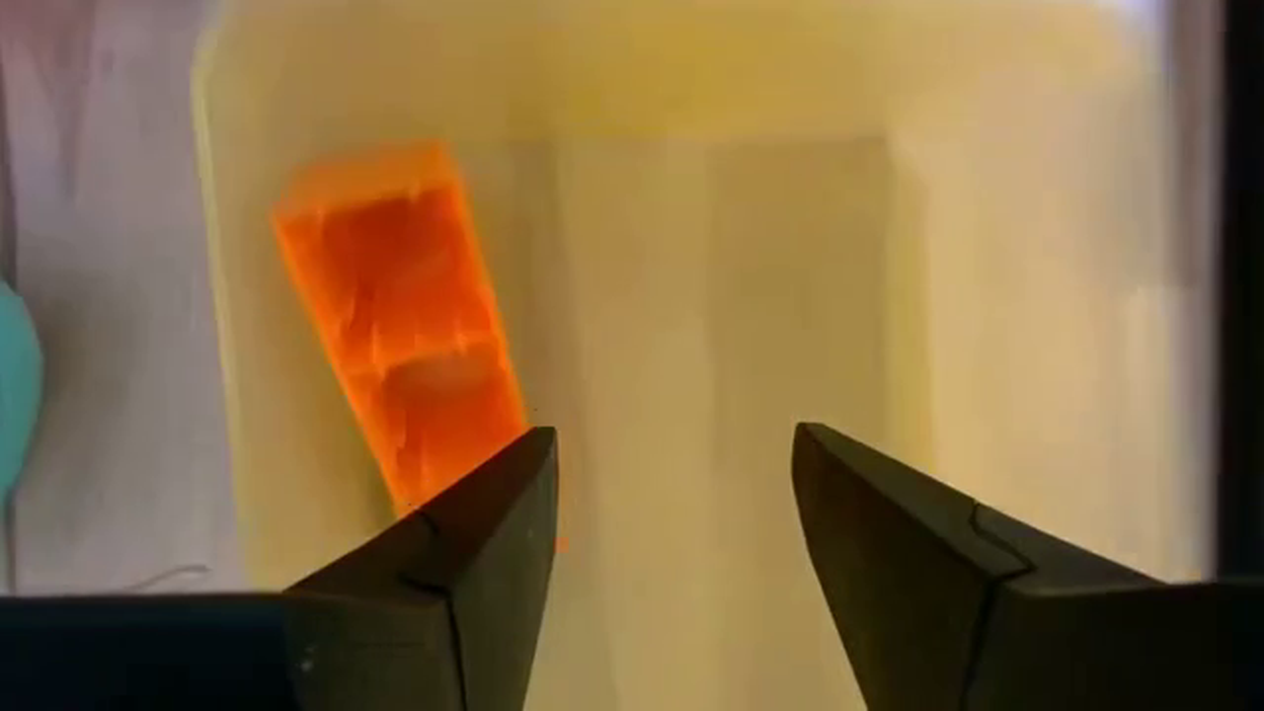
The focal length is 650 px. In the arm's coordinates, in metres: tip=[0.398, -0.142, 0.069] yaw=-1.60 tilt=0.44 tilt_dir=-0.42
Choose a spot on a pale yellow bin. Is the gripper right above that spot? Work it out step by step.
Pale yellow bin: at (814, 196)
Spot straight below the gripper: (620, 430)
Gap right in the picture ~ 0.059 m
Gap up in the picture ~ 0.071 m
Picture right, in the arm's axes = (cos(yaw), sin(yaw)) = (cos(-1.60), sin(-1.60)) = (-0.029, -1.000)
Picture up, in the arm's axes = (-sin(yaw), cos(yaw)) = (1.000, -0.029)
Move = gap right * picture right + gap up * picture up = 0.059 * (-0.029, -1.000) + 0.071 * (1.000, -0.029) = (0.069, -0.061) m
Target = tip + move = (0.398, -0.142) + (0.069, -0.061) = (0.467, -0.203) m
Length of the move = sqrt(0.069**2 + (-0.061)**2) = 0.092 m
Lined up (within 0.02 m)? 0.092 >= 0.02, so no
